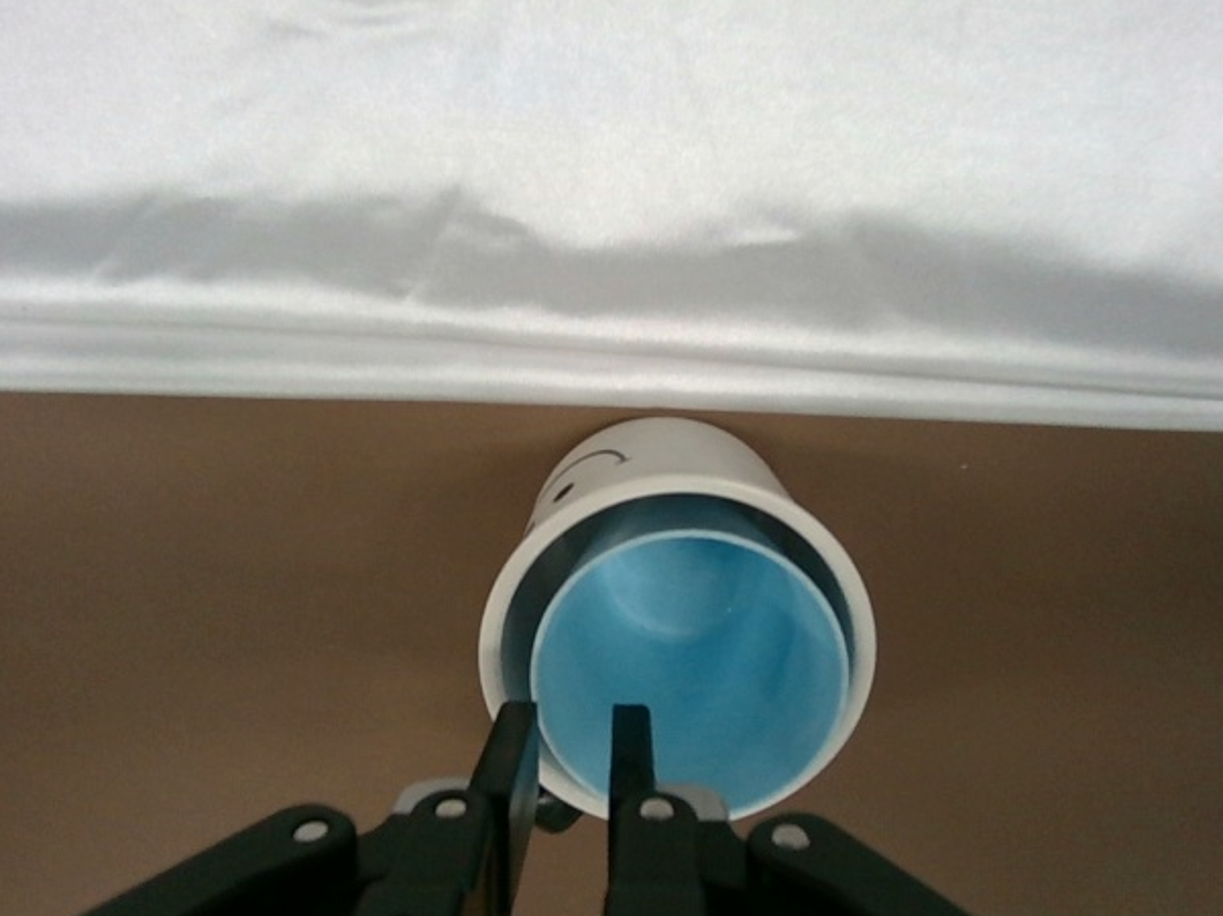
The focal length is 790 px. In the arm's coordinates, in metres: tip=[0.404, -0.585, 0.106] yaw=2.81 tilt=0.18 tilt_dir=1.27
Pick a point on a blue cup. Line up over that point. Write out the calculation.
Blue cup: pixel (696, 660)
Spot straight below the gripper: (585, 636)
Error right in the picture ≈ 0.034 m
Error up in the picture ≈ -0.018 m
Picture right, in the arm's axes = (cos(yaw), sin(yaw)) = (cos(2.81), sin(2.81)) = (-0.946, 0.326)
Picture up, in the arm's axes = (-sin(yaw), cos(yaw)) = (-0.326, -0.946)
Move = error right × picture right + error up × picture up = 0.034 × (-0.946, 0.326) + (-0.018) × (-0.326, -0.946) = (-0.026, 0.028) m
Goal = tip + move = (0.404, -0.585) + (-0.026, 0.028) = (0.378, -0.557) m
Length of the move = √((-0.026)² + 0.028²) = 0.038 m
Lined up before the move (within 0.02 m)? 0.038 ≥ 0.02, so no
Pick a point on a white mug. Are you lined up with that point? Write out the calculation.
White mug: pixel (658, 456)
Spot straight below the gripper: (585, 636)
Error right in the picture ≈ 0.020 m
Error up in the picture ≈ 0.055 m
Picture right, in the arm's axes = (cos(yaw), sin(yaw)) = (cos(2.81), sin(2.81)) = (-0.946, 0.326)
Picture up, in the arm's axes = (-sin(yaw), cos(yaw)) = (-0.326, -0.946)
Move = error right × picture right + error up × picture up = 0.020 × (-0.946, 0.326) + 0.055 × (-0.326, -0.946) = (-0.037, -0.046) m
Goal = tip + move = (0.404, -0.585) + (-0.037, -0.046) = (0.367, -0.631) m
Length of the move = √((-0.037)² + (-0.046)²) = 0.059 m
Lined up (within 0.02 m)? 0.059 ≥ 0.02, so no
